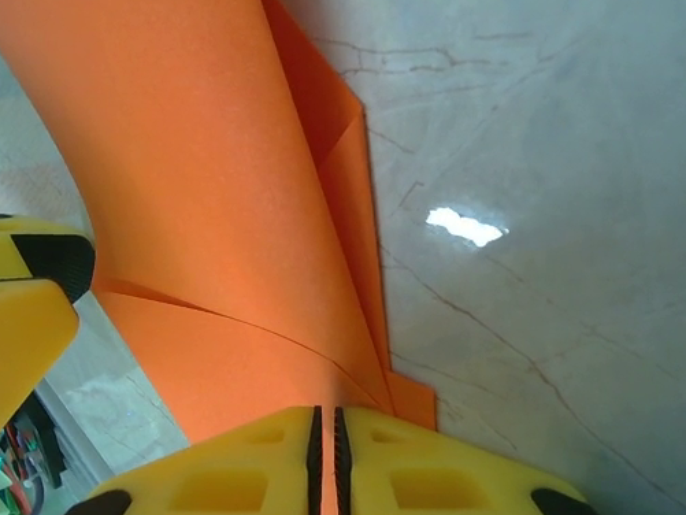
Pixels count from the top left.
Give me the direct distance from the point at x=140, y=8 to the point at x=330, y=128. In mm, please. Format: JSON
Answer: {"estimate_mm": 45}
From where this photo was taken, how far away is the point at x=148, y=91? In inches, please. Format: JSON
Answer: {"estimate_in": 4}
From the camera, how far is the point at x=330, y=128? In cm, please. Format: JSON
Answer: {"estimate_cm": 7}
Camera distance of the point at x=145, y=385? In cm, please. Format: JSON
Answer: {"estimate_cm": 17}
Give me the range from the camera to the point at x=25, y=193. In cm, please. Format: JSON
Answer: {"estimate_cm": 20}
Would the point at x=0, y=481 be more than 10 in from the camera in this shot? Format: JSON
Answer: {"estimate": true}
